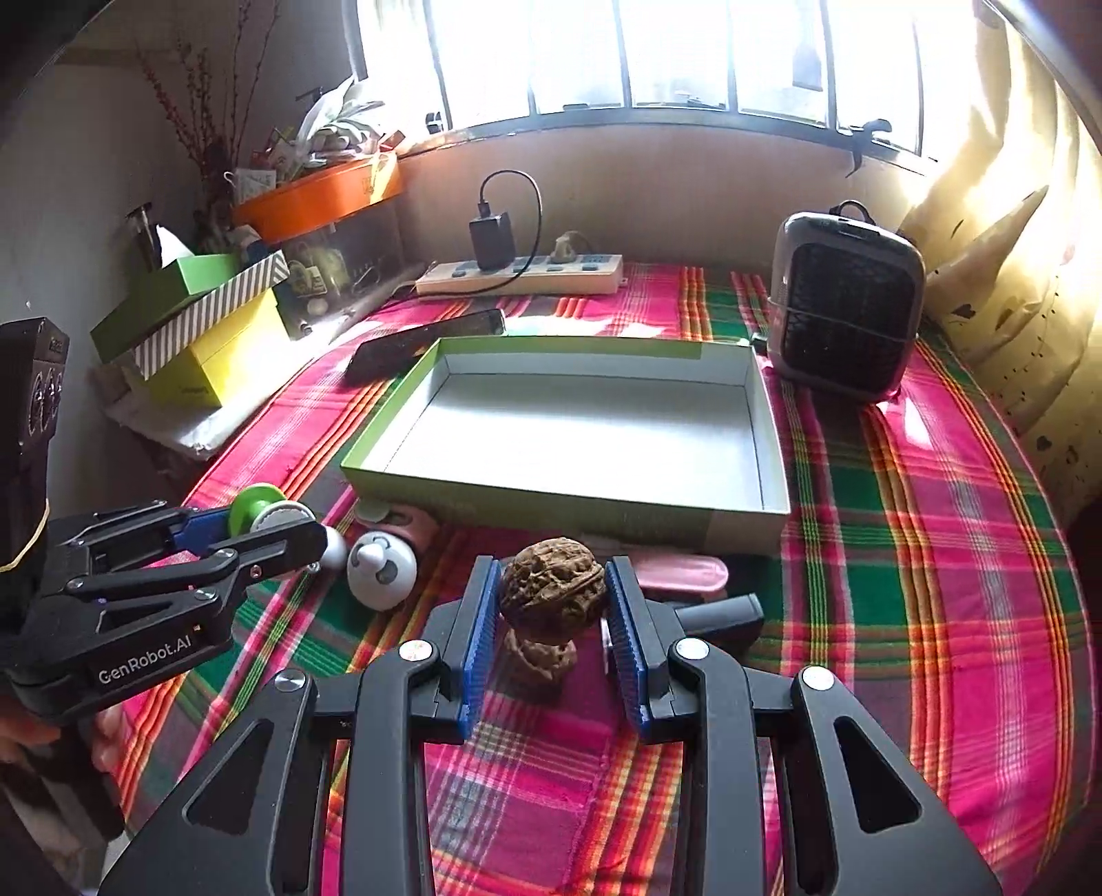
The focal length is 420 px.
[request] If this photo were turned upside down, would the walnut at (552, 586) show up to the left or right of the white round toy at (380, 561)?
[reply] left
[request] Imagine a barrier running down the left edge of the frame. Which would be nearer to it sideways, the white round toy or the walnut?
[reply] the white round toy
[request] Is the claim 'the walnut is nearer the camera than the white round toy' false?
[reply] no
